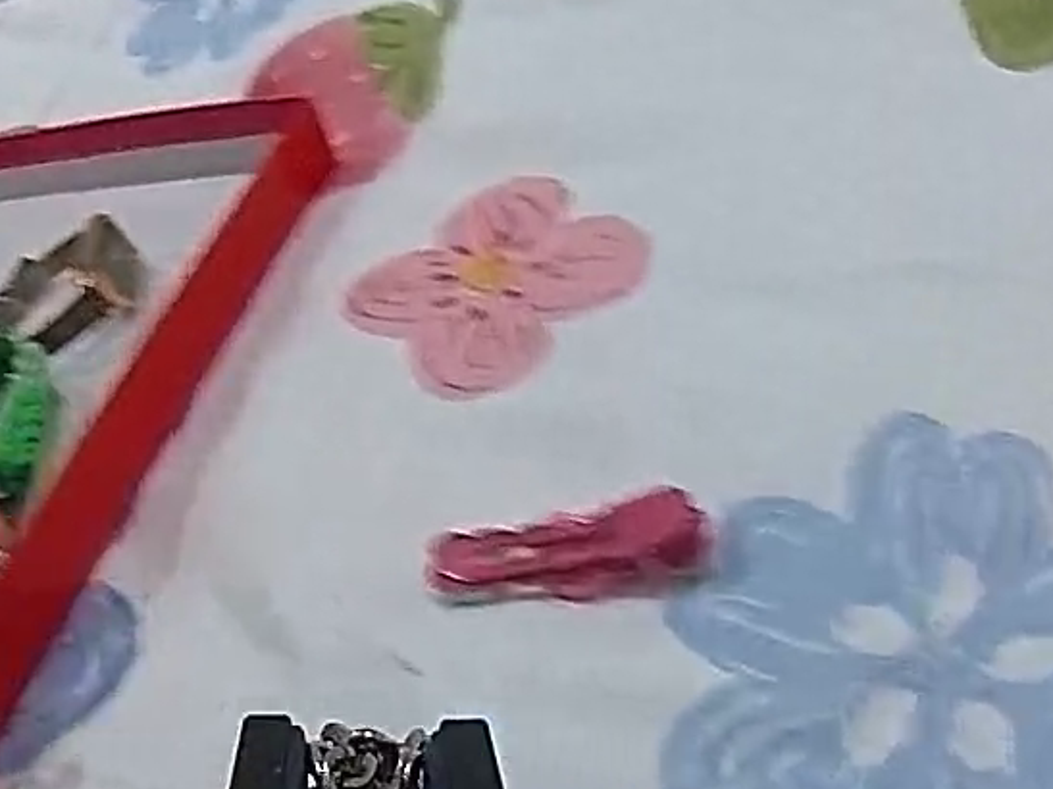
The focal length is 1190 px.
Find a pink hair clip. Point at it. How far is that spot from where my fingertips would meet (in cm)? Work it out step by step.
Where the fingertips would meet: pixel (360, 770), depth ≈ 12.9 cm
Pink hair clip: pixel (580, 551), depth ≈ 24.0 cm
Ahead = object depth − fingertip depth = 24.0 − 12.9 = 11.1 cm
Right of the fingertips ≈ 4.6 cm
Down from the fingertips ≈ -1.5 cm
Straight-line distance = √(ahead² + right² + down²) = √(11.1² + 4.6² + (-1.5)²) = 12.1 cm
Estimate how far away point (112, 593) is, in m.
0.29
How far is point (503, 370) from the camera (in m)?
0.29
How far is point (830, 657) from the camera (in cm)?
21.0
